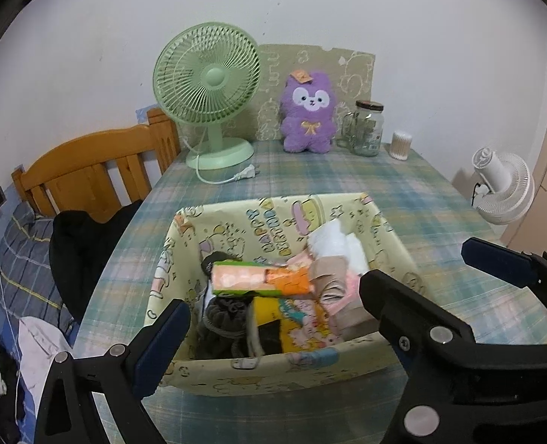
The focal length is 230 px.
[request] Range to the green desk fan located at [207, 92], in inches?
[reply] 14.4 inches
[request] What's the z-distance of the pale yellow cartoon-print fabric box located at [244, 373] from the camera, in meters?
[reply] 0.101 meters
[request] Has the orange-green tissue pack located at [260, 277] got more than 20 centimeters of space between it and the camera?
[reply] no
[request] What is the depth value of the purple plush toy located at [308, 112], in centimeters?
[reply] 50.7 centimeters
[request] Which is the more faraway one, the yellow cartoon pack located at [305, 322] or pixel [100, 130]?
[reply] pixel [100, 130]
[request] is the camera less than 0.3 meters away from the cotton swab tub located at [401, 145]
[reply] no
